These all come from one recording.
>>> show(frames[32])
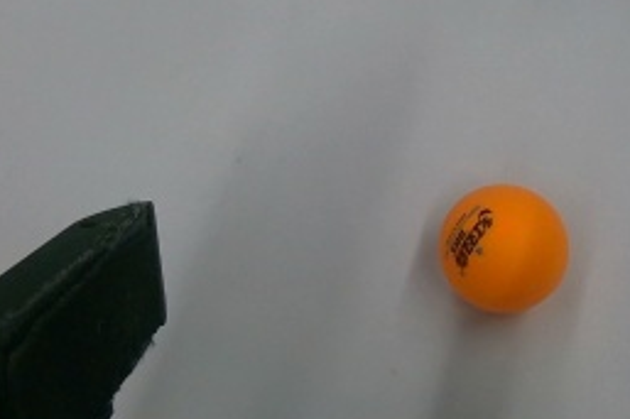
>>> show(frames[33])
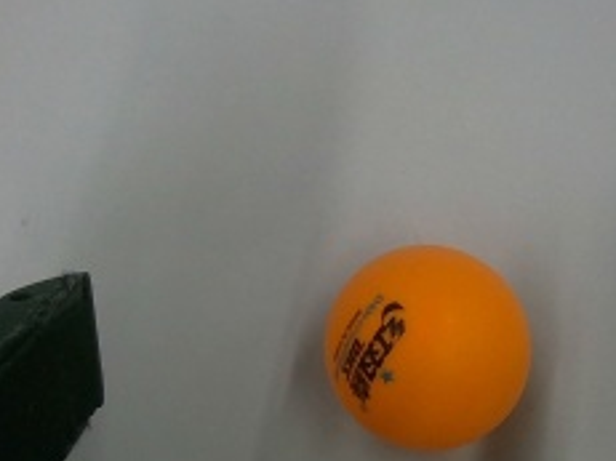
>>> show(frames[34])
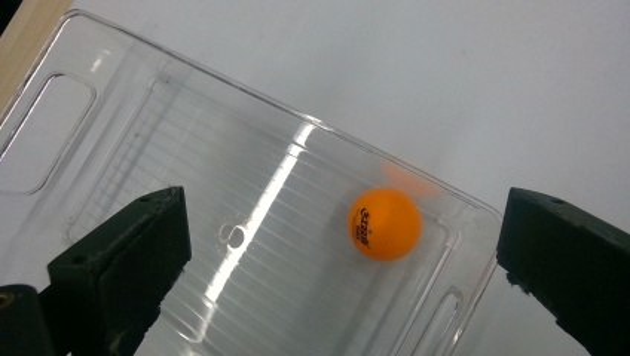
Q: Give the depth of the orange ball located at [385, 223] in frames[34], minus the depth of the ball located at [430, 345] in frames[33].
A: 6.0 cm
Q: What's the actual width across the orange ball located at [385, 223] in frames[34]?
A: 3.9 cm
